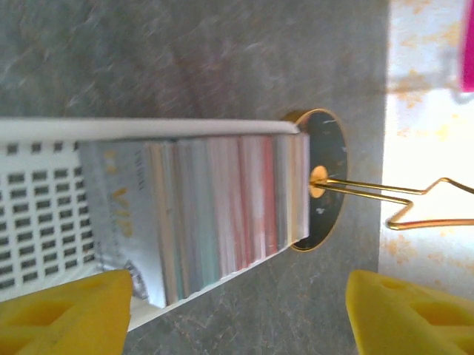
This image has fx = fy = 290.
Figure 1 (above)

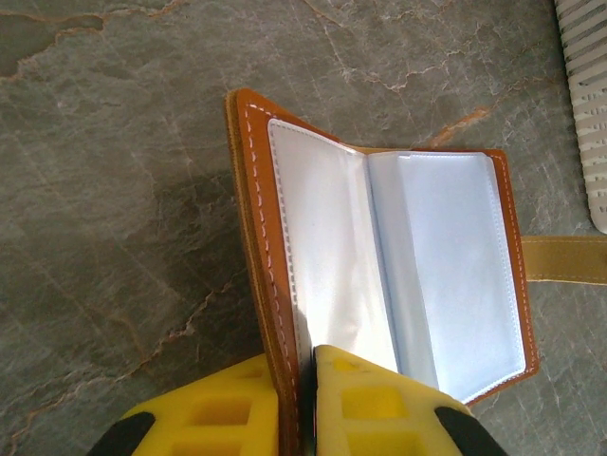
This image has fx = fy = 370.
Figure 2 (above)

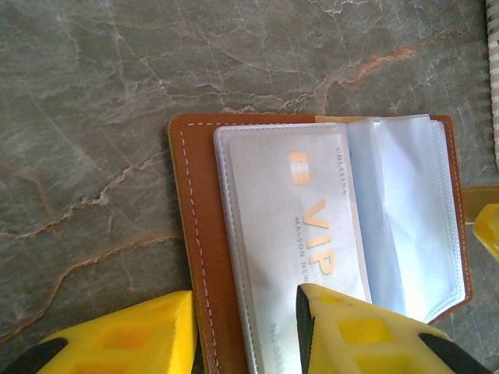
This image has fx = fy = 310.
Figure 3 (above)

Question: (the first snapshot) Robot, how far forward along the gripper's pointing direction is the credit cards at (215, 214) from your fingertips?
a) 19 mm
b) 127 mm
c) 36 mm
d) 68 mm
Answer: d

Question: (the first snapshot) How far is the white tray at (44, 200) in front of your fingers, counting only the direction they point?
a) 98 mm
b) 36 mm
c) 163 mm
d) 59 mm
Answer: d

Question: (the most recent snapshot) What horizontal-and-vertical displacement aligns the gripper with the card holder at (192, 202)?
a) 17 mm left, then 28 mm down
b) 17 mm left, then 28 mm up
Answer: b

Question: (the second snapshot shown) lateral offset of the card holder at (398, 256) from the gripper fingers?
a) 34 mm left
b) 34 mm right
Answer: b

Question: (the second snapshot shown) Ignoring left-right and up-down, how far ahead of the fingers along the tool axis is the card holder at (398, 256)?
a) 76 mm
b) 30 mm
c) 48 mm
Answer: c

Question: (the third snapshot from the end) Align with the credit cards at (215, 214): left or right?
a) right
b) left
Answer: b

